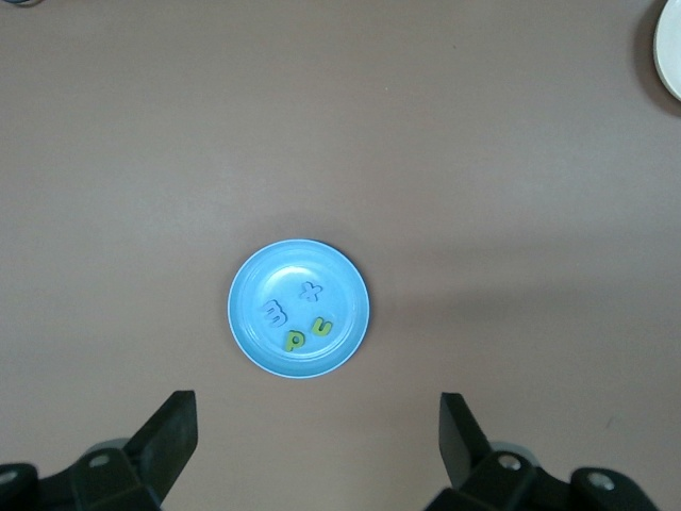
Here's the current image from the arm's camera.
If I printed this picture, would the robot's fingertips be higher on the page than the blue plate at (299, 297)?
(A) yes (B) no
B
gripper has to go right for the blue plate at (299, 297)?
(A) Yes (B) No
B
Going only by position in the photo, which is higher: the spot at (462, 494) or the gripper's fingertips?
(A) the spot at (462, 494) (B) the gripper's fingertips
B
